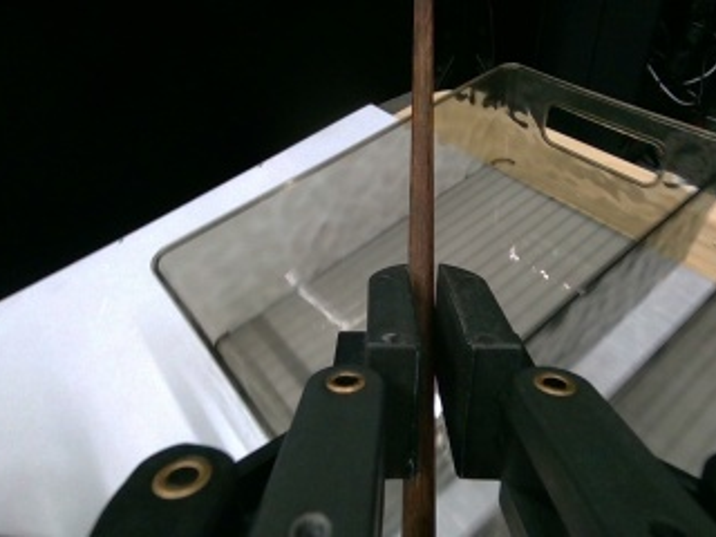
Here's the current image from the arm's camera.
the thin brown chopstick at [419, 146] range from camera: 11.8 centimetres.
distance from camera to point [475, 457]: 7.5 centimetres.
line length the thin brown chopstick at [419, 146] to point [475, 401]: 6.7 centimetres.
